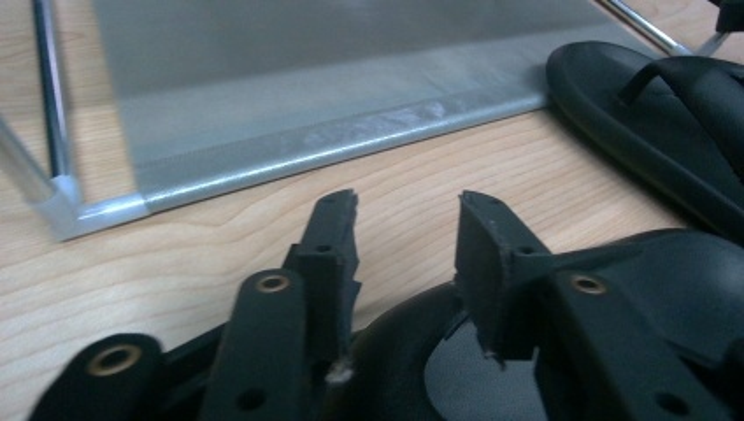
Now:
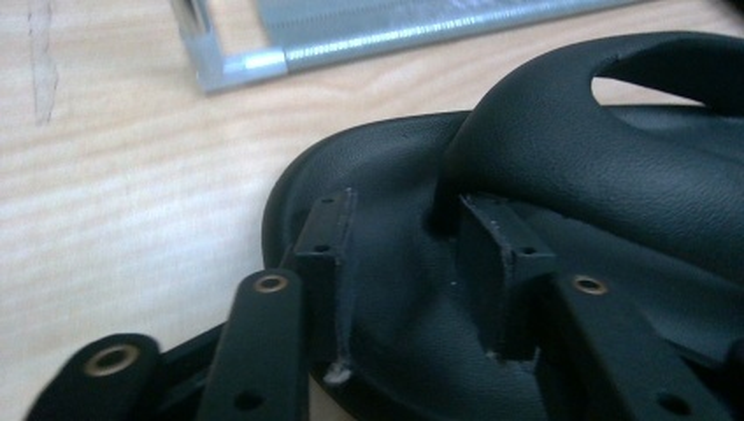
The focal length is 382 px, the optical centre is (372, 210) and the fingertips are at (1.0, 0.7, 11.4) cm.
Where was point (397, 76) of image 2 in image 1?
[261, 208]
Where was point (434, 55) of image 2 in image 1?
[299, 184]
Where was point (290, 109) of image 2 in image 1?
[151, 249]
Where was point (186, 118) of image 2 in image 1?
[36, 265]
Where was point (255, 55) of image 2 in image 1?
[112, 201]
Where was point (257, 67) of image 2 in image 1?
[114, 212]
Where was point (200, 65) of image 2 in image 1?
[49, 220]
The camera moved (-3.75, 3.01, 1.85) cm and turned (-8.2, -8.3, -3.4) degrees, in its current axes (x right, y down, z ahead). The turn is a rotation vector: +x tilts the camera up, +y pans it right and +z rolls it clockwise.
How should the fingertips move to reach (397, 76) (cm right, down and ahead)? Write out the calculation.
Same point in image 1: (261, 208)
Lens distortion: small
Corrected for the turn = (261, 208) rotated by (8.2, 8.3, 3.4) degrees = (320, 149)
Shift in x = 320 - 397 = -77 px
Pixels from centre = 320 - 372 = -52 px
Depth = (focal length × move right - pixels from centre × move ahead) / shift = (382 × (-3.75) - (-52) × 1.85) / (-77) = (-1432.5 - (-96.2)) / (-77) = -1336.3 / (-77) = 17.4 cm
Right of the camera = (x - centre x) × depth / focal length = (397 - 372) × 17.4 / 382 = 1.1 cm
Down from the camera = (y - centre y) × depth / focal length = (76 - 210) × 17.4 / 382 = -6.1 cm
From the fingertips = (right, down, depth) - fingertips = (1.1, -6.1, 17.4) - (1.0, 0.7, 11.4) = (0.1, -6.8, 6.0) cm
Is that point where the fingertips would close? no
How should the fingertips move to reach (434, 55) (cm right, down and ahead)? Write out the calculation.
Same point in image 1: (299, 184)
Lens distortion: small
Corrected for the turn = (299, 184) rotated by (8.2, 8.3, 3.4) degrees = (358, 126)
Shift in x = 358 - 434 = -76 px
Pixels from centre = 358 - 372 = -14 px
Depth = (focal length × move right - pixels from centre × move ahead) / shift = (382 × (-3.75) - (-14) × 1.85) / (-76) = (-1432.5 - (-25.9)) / (-76) = -1406.6 / (-76) = 18.5 cm
Right of the camera = (x - centre x) × depth / focal length = (434 - 372) × 18.5 / 382 = 3.0 cm
Down from the camera = (y - centre y) × depth / focal length = (55 - 210) × 18.5 / 382 = -7.5 cm
From the fingertips = (right, down, depth) - fingertips = (3.0, -7.5, 18.5) - (1.0, 0.7, 11.4) = (2.0, -8.2, 7.1) cm
Is that point where the fingertips would close? no
